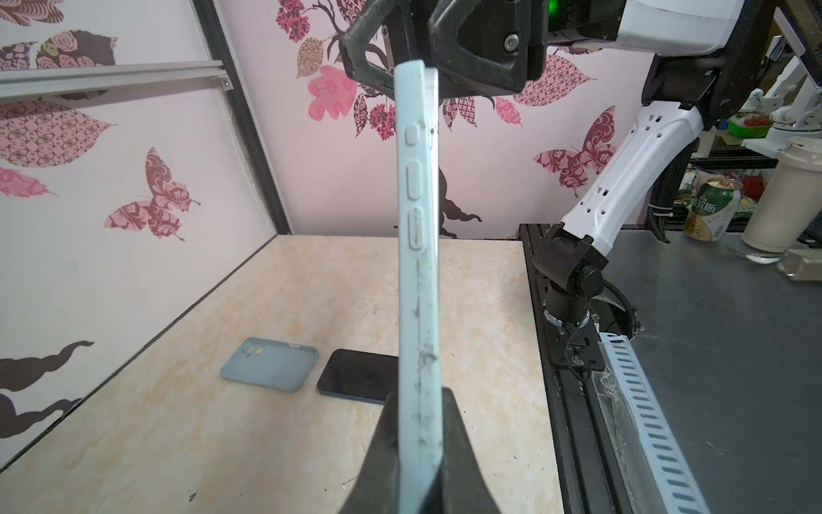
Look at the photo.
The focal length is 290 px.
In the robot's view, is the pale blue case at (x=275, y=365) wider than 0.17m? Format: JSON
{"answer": false}
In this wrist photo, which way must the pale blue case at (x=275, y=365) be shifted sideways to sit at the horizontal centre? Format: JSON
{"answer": "right"}
